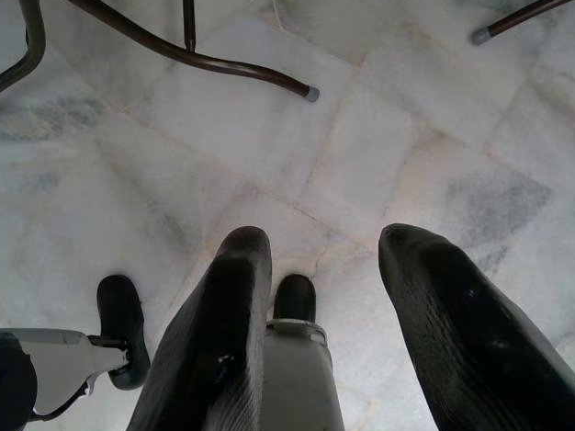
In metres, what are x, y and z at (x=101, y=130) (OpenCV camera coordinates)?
(-0.351, -0.159, 0.698)

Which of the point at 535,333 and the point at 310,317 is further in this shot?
the point at 310,317

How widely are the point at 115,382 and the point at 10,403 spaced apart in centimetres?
30.2

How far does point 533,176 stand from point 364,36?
401mm

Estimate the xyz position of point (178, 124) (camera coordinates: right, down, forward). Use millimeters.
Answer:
(-203, -169, 693)

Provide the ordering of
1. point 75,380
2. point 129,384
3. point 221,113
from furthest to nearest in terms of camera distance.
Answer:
point 221,113 > point 129,384 > point 75,380

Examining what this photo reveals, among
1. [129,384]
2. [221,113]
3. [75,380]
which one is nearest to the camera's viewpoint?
[75,380]

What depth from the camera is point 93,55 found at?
72.0cm

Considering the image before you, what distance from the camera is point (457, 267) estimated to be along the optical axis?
71 millimetres

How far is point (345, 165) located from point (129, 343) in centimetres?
46.9

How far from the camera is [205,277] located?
0.074 m

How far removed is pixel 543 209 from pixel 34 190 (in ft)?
3.034

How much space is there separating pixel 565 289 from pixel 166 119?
76.9 cm

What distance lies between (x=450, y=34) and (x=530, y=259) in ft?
1.435

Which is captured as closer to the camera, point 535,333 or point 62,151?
point 535,333

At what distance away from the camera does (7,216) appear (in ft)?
2.255

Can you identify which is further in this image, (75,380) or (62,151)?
(62,151)

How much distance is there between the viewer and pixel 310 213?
0.663 m

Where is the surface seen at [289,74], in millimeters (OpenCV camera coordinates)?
(4, -264, 698)

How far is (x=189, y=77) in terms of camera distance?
0.703m

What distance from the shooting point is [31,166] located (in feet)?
2.285

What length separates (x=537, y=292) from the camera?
641 mm

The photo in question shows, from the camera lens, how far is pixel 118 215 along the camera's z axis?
677 millimetres
